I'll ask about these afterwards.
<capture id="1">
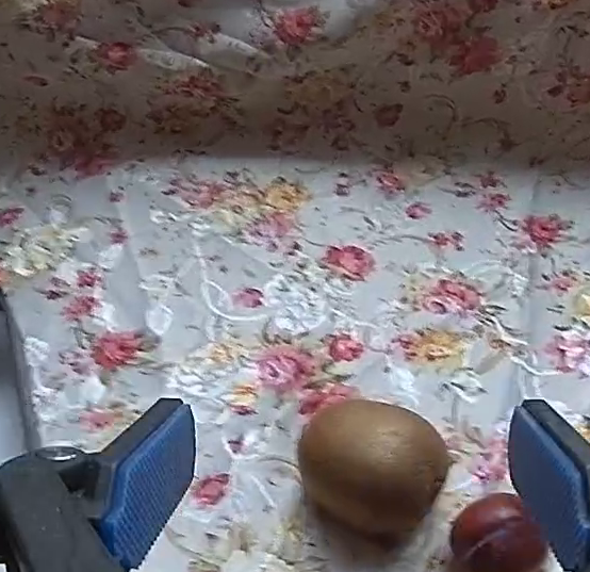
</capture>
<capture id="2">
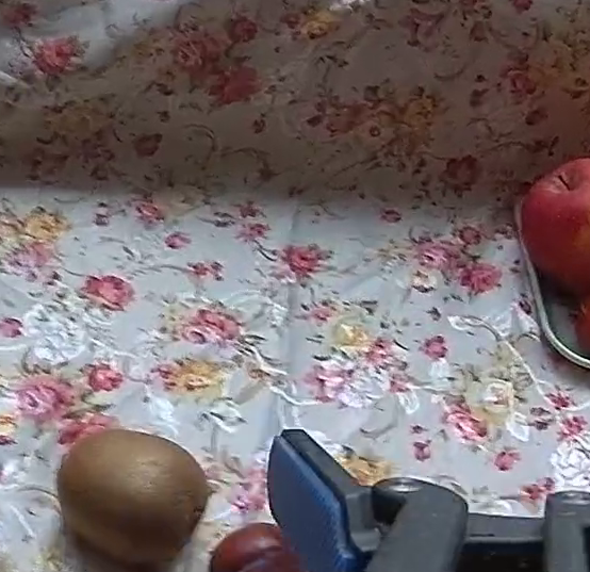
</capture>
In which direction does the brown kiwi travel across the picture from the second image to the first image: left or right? Right
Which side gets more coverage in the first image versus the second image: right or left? Left
